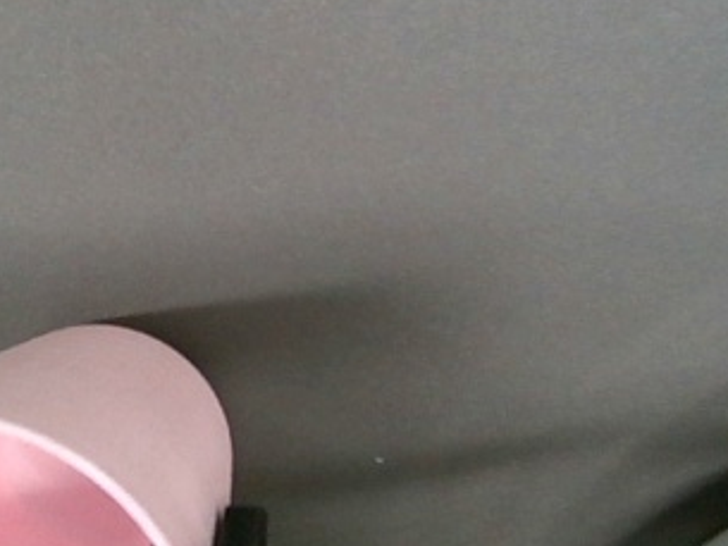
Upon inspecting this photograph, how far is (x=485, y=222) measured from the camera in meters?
0.19

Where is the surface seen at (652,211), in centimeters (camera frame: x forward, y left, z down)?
(19.4, -5.8, -1.3)

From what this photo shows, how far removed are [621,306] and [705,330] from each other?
0.060 feet

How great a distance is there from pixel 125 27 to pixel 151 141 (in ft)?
0.07

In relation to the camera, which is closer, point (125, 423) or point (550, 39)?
point (125, 423)

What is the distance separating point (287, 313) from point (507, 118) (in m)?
0.06

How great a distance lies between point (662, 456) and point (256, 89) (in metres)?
0.12

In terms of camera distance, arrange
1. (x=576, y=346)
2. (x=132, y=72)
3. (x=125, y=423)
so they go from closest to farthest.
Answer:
(x=125, y=423)
(x=132, y=72)
(x=576, y=346)

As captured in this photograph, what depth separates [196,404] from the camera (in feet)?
0.57

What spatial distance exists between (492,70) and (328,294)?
56 mm

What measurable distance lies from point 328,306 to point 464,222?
1.28 inches

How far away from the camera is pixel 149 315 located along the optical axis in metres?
0.19

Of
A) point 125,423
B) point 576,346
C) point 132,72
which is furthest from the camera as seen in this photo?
point 576,346

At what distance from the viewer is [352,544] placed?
0.680 ft

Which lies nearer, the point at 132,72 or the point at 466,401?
the point at 132,72

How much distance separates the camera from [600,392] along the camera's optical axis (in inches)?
7.96

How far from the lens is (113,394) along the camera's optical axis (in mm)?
141

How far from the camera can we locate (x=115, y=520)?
0.647 ft

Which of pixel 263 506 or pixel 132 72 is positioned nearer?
pixel 132 72

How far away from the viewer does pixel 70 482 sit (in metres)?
0.19

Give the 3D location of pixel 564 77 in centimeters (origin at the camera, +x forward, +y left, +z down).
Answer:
(18.5, -3.9, -3.8)

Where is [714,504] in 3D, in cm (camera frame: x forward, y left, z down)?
(21.1, -7.5, 5.0)

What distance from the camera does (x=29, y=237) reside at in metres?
0.18
